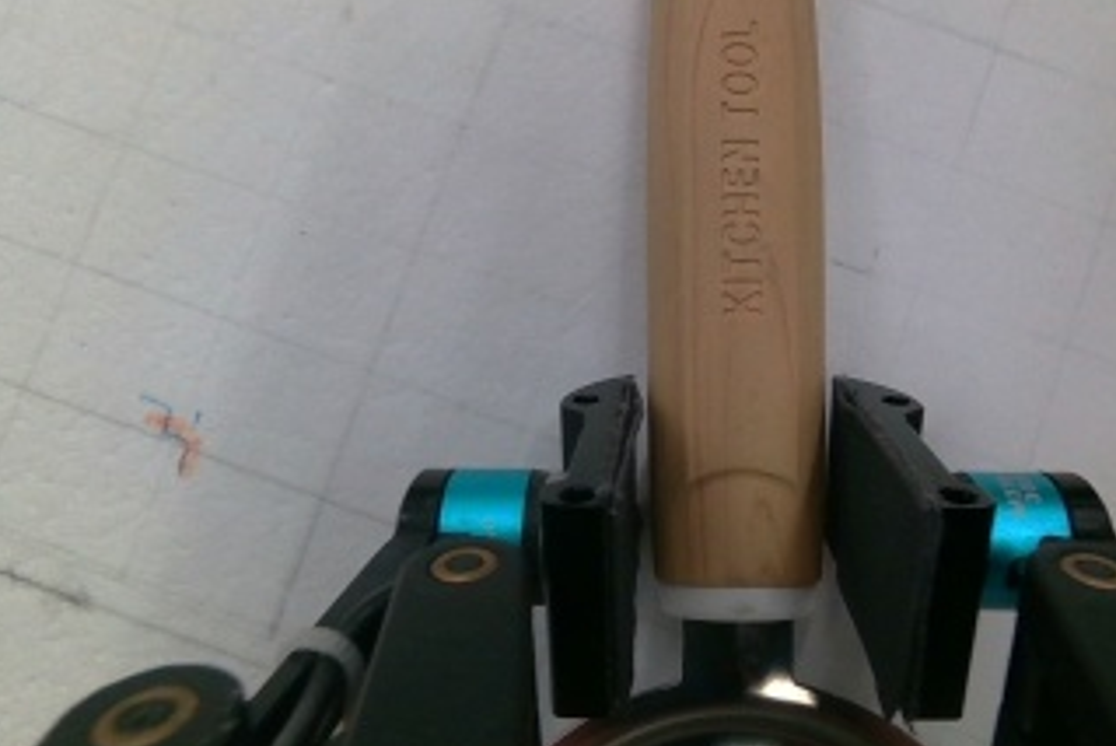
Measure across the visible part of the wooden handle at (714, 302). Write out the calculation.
Physical size ≈ 2.0 cm
Edges: (648, 302), (823, 302)
Size in pixels = 823 - 648 = 175 px
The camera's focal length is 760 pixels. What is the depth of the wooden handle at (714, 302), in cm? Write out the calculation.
Distance = focal length * physical size / size in pixels = 760 * 2.0 / 175 = 8.7 cm
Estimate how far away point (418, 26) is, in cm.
11.5
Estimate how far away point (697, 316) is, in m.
0.08
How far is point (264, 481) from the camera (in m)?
0.11
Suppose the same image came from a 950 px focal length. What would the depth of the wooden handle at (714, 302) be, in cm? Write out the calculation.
Distance = focal length * physical size / size in pixels = 950 * 2.0 / 175 = 10.9 cm
